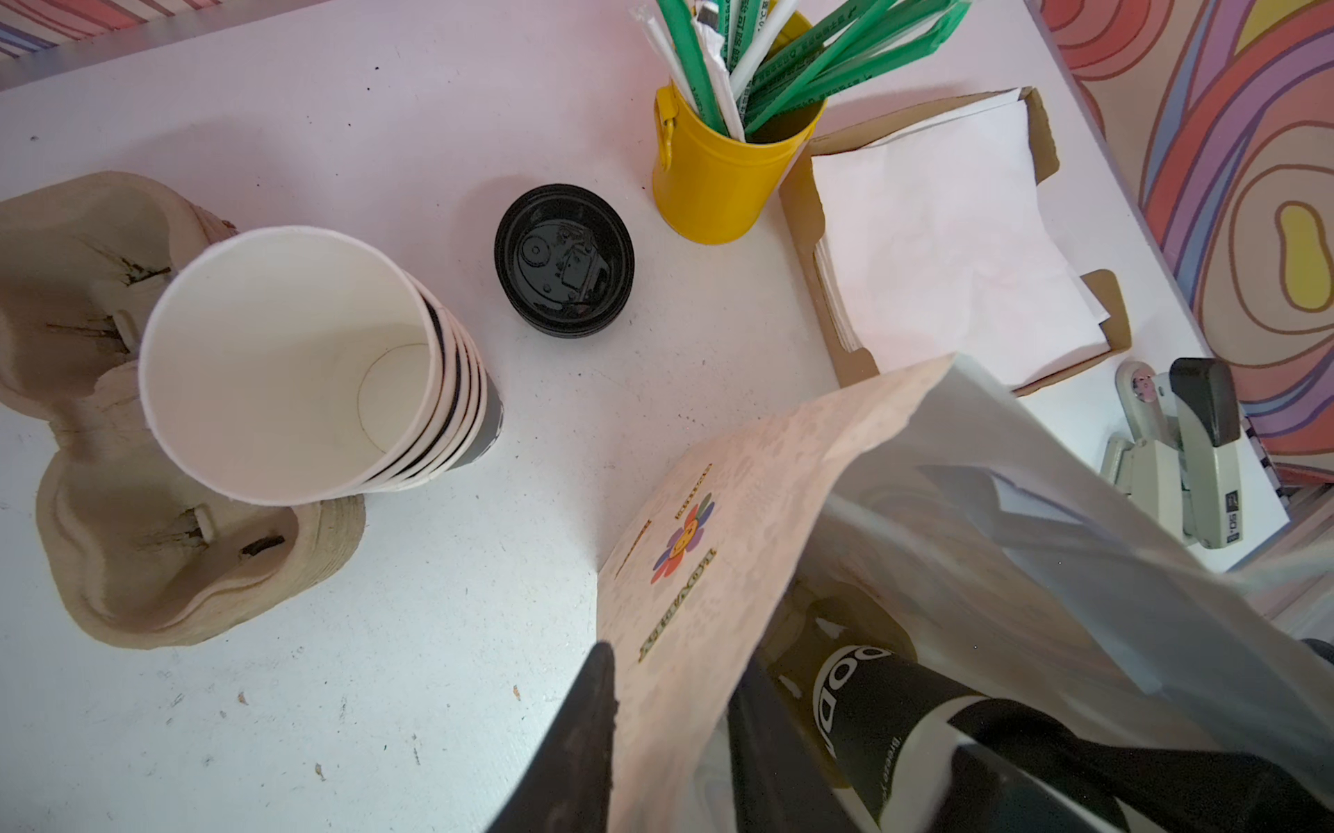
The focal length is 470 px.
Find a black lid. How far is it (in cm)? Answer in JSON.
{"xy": [563, 238], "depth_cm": 32.4}
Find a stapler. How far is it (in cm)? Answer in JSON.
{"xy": [1174, 466], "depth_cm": 37.3}
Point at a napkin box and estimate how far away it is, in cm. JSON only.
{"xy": [854, 366], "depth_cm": 34.7}
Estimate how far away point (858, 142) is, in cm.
35.9
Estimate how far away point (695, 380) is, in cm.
35.8
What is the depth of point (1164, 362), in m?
0.425
